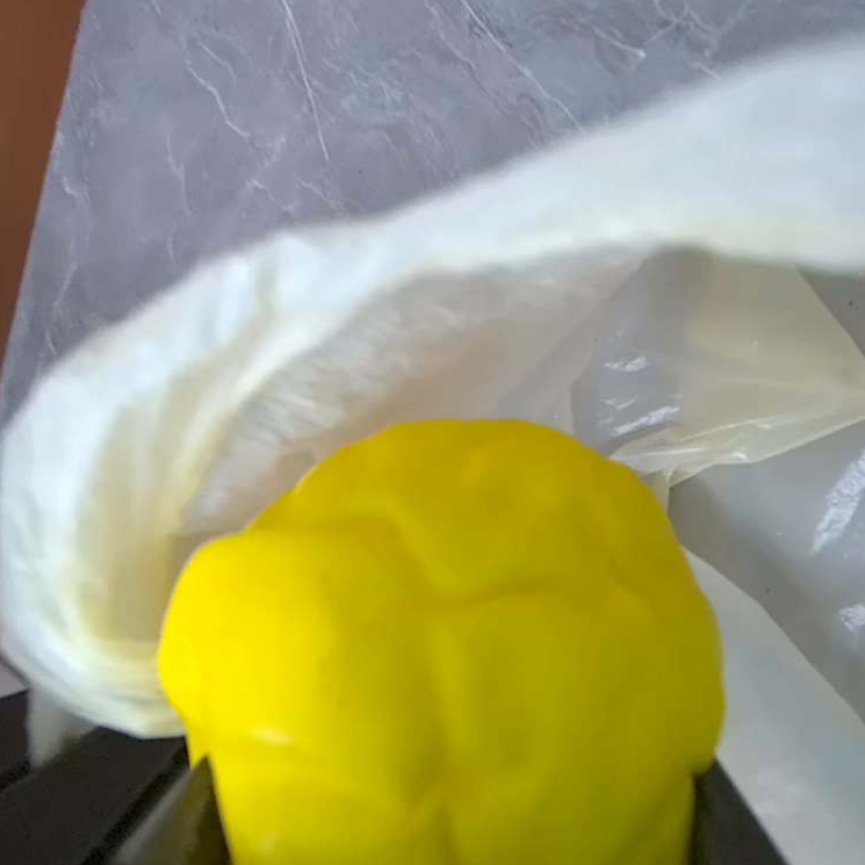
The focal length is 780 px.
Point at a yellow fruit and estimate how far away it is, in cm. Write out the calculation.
Position in the image: (440, 658)
Endpoints: (217, 788), (720, 694)
Apparent span = √((720 − 217)² + (788 − 694)²) = 512 px
True span ≈ 5.3 cm
Distance from the camera = focal length × true span ÷ apparent span = 780 × 5.3 ÷ 512 = 8.1 cm
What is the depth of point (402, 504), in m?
0.086
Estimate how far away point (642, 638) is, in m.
0.082
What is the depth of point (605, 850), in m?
0.076
